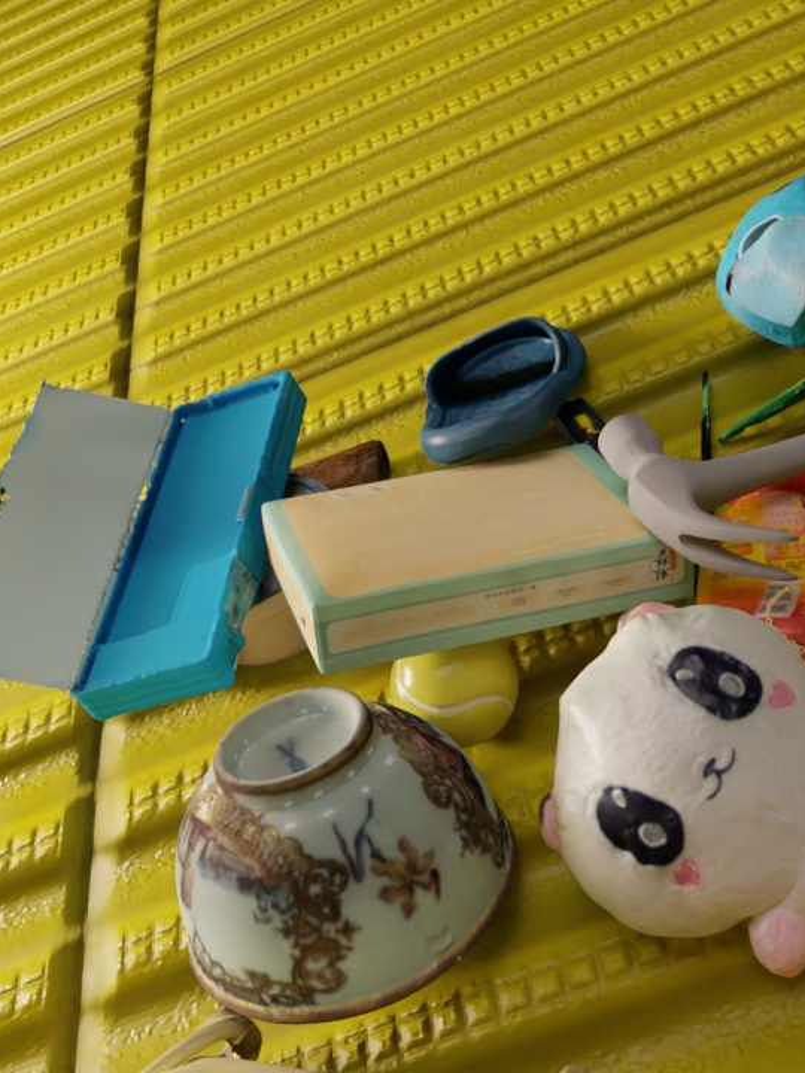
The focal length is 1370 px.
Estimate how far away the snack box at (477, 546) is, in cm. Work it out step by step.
Edges: (282, 592), (638, 518)
Real size ≈ 19.0 cm
Apparent size = √((638 − 282)² + (592 − 518)²) = 364 px
Depth = focal length × real size / apparent size = 1370 × 19.0 / 364 = 71.5 cm
